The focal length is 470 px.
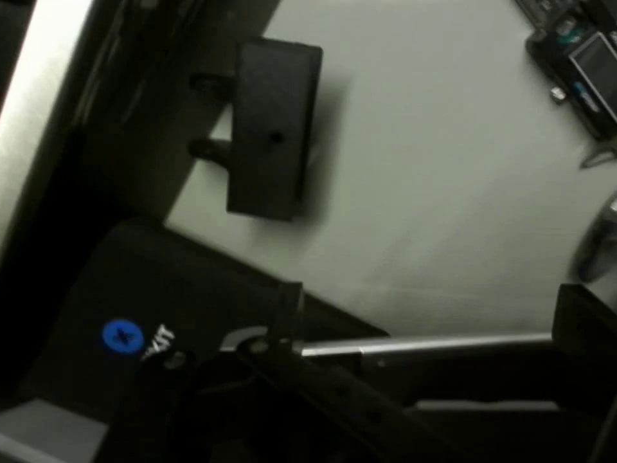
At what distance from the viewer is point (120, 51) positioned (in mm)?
212

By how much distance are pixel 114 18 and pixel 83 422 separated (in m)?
0.24

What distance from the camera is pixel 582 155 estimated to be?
228 mm

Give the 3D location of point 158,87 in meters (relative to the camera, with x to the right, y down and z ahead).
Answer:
(-0.074, -0.071, 0.239)

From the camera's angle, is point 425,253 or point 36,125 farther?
point 425,253

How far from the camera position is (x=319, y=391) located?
0.09 metres

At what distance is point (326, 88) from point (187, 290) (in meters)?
0.13

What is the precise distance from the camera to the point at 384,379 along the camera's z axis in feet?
0.83

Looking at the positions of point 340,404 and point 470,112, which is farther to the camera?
point 470,112

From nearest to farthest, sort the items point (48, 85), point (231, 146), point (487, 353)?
point (48, 85) < point (231, 146) < point (487, 353)

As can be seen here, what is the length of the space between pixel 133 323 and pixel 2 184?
0.325 ft

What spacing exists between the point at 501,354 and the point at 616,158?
116 mm

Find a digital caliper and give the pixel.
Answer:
(610, 84)

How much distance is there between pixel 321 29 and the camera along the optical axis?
220mm

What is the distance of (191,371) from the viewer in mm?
106

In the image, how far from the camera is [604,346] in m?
0.12

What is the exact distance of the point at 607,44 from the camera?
0.20 meters

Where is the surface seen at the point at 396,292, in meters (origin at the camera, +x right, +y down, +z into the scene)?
(0.052, 0.036, 0.273)
